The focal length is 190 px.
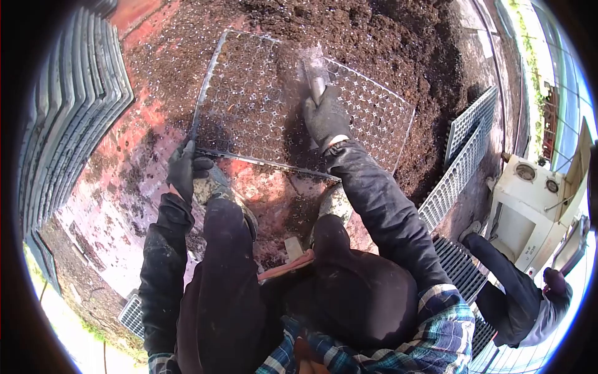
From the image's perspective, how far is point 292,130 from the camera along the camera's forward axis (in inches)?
15.20

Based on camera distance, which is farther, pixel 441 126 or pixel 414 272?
pixel 441 126

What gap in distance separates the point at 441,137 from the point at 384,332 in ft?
2.113

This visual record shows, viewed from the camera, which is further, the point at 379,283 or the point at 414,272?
the point at 414,272

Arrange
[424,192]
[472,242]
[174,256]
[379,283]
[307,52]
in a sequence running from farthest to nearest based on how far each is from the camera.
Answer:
1. [472,242]
2. [424,192]
3. [307,52]
4. [174,256]
5. [379,283]

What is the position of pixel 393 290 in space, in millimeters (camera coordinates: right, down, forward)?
(90, 111, 172)

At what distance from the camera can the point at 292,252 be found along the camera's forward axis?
0.474 metres

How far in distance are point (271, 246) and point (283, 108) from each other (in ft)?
1.254

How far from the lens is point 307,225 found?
539 mm

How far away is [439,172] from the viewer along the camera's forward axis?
0.635 metres

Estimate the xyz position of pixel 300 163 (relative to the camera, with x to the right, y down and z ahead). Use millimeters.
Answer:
(-22, -56, 425)

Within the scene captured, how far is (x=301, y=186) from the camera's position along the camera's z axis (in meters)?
0.494

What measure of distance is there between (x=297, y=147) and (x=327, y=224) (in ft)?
0.587

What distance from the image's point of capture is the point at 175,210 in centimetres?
27.7

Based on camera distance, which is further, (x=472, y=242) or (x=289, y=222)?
(x=472, y=242)

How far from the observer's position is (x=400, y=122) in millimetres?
458

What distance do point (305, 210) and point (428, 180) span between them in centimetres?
47.9

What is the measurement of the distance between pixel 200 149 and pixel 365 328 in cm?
41.0

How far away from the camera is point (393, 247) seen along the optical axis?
27.3 cm

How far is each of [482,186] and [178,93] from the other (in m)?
1.562

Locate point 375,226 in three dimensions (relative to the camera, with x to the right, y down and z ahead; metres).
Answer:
(0.107, 0.063, 0.302)

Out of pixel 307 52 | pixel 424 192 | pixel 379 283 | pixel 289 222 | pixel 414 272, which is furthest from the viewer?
pixel 424 192

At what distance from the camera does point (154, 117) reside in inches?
12.34
